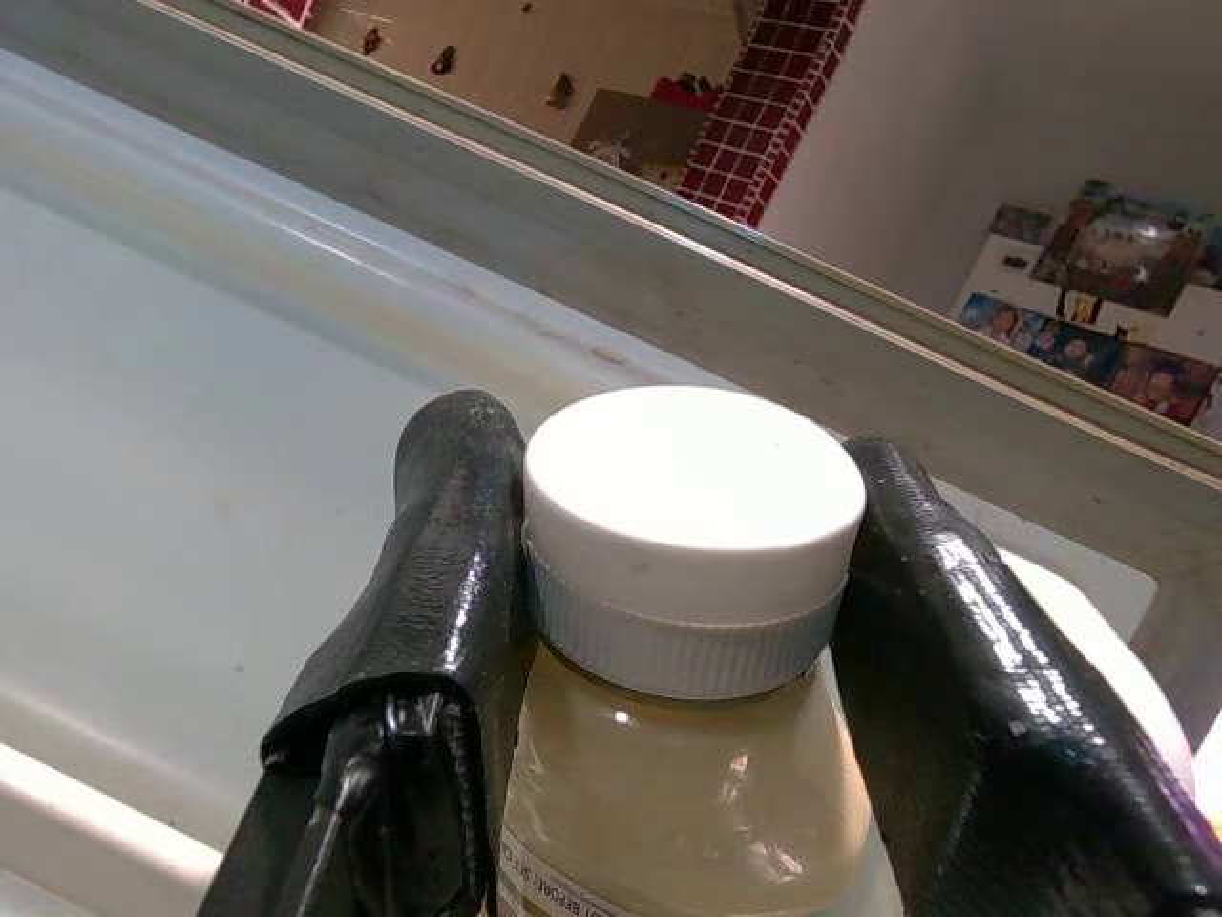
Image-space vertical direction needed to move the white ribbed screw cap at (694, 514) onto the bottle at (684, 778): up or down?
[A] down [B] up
A
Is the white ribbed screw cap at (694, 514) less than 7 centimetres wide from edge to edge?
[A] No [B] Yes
B
